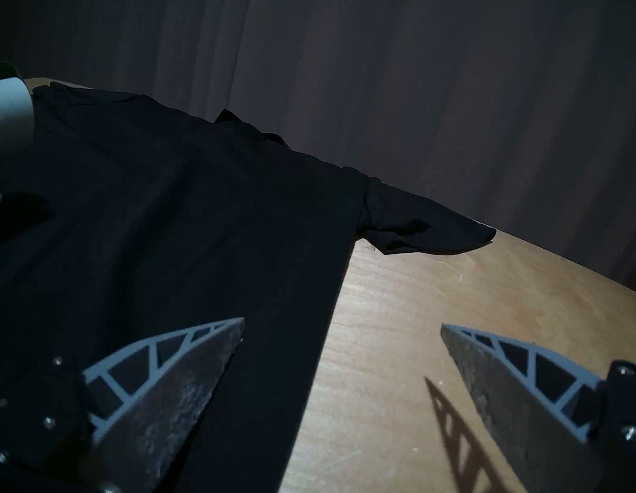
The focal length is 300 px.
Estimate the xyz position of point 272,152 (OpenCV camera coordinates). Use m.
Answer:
(-0.055, -0.110, 0.350)

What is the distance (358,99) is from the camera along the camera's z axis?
91.1 cm

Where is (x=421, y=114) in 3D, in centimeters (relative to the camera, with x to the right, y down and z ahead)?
(31.5, -40.9, 87.3)

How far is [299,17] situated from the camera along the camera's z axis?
2.792ft

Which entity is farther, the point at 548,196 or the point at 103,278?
the point at 548,196

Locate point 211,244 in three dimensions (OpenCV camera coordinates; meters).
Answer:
(-0.060, -0.001, 0.170)

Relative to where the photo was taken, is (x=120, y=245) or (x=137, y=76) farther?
(x=137, y=76)

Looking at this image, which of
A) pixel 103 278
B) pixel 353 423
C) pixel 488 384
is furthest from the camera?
pixel 103 278

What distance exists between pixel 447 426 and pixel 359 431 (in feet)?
0.128

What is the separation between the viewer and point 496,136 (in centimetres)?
80.7

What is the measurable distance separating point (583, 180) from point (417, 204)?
2.597ft

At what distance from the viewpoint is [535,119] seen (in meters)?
0.737

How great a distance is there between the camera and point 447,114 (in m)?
0.847

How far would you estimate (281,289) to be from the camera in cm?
15.5

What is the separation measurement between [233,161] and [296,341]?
0.214m

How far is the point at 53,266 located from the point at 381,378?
0.160 metres

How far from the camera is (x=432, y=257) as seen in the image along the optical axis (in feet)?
0.805

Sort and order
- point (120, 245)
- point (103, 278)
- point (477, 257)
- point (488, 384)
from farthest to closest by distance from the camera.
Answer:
1. point (477, 257)
2. point (120, 245)
3. point (103, 278)
4. point (488, 384)

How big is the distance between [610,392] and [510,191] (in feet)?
3.217

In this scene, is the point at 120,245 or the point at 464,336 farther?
the point at 120,245

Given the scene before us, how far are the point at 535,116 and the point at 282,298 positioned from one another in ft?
3.103

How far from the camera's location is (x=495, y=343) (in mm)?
82

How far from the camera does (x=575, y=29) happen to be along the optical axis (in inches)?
23.30
